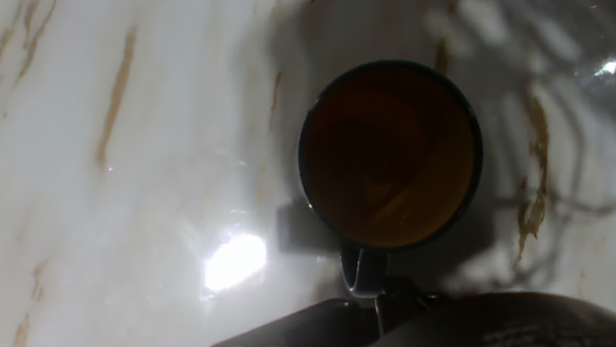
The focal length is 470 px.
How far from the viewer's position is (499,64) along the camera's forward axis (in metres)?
0.31

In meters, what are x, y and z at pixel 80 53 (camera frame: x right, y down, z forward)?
(-0.138, -0.073, 0.293)

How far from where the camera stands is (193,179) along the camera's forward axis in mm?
297

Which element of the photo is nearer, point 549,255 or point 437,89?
point 437,89

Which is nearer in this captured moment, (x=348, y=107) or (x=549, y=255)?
(x=348, y=107)

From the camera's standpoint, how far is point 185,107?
297 millimetres

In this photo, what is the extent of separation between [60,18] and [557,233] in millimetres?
346

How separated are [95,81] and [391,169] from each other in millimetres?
191

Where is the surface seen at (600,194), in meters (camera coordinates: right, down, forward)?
(0.198, 0.014, 0.319)

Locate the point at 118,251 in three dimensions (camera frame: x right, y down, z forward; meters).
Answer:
(-0.116, 0.047, 0.293)

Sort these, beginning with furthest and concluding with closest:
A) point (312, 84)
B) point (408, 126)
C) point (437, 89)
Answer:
point (312, 84) → point (408, 126) → point (437, 89)

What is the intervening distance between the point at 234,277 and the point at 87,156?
0.12 m

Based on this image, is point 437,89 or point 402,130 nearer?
point 437,89

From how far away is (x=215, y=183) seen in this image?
29.8 cm

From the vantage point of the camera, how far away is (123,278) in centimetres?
29.2

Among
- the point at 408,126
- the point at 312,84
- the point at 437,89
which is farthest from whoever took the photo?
the point at 312,84

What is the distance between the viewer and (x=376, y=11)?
30.9 cm

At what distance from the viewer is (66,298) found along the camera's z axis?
28.9cm

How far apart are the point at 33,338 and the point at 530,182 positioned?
0.33 m

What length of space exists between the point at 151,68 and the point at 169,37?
0.074 feet

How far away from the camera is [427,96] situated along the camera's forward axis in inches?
8.99

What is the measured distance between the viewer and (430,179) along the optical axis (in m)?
0.27

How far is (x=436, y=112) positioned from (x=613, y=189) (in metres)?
0.17
